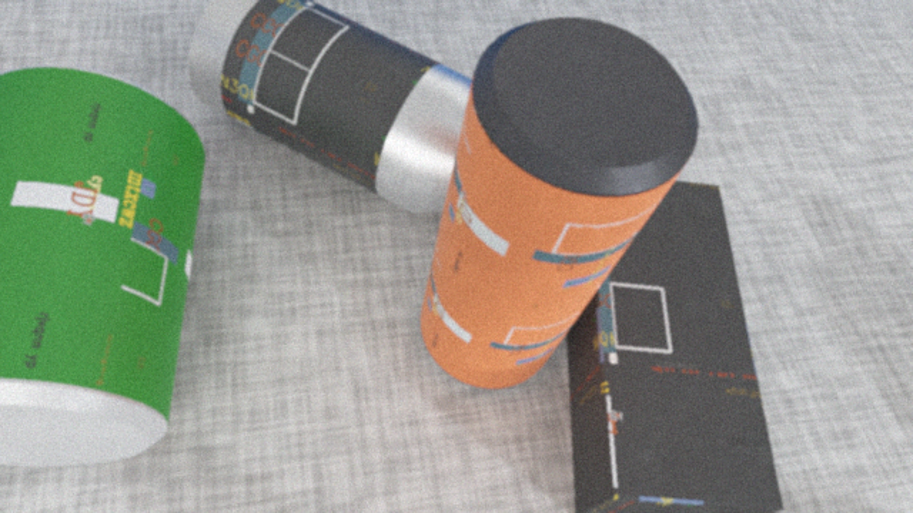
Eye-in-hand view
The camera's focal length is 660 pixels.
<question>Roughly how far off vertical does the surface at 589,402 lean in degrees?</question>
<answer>0°.</answer>
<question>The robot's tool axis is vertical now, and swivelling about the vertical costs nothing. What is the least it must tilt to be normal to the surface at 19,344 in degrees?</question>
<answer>14°.</answer>
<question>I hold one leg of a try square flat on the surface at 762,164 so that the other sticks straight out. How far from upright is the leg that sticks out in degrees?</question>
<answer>0°.</answer>
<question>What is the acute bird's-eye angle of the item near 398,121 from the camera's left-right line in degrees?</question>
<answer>28°.</answer>
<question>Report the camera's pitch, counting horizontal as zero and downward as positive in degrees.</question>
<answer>59°.</answer>
